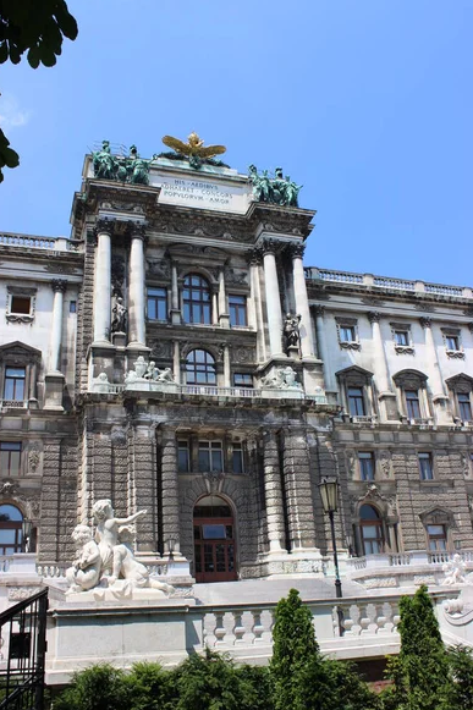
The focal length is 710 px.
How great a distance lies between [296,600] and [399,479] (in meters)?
32.3

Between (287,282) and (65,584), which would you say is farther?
(287,282)

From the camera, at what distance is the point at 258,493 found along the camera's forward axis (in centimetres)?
3704

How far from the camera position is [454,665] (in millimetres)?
11322

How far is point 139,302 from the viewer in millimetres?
38115

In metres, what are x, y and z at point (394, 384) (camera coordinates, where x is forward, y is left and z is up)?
(46.13, -10.23, -1.90)

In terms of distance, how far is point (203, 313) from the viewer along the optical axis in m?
41.8

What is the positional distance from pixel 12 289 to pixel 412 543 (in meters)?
26.9

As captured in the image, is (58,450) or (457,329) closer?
(58,450)

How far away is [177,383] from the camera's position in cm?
3663

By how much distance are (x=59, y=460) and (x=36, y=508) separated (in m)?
2.62

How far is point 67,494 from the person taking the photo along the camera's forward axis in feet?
116

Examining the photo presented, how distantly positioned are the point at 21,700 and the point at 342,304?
4008 cm

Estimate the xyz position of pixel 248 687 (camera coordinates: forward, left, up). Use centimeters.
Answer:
(1070, -18, -501)

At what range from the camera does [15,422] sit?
35896 mm

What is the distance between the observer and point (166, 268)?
4121 cm

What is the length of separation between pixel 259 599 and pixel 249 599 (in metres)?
0.39

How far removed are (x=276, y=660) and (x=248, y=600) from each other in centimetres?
1741

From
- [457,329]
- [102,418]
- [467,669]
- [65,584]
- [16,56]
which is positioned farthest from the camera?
[457,329]

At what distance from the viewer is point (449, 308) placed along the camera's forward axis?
50.3 metres

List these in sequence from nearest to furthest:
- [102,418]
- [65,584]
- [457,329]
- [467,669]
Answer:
[467,669]
[65,584]
[102,418]
[457,329]

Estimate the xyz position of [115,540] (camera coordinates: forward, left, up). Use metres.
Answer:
(15.12, 2.57, -3.95)

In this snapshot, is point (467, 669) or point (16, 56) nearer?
point (16, 56)
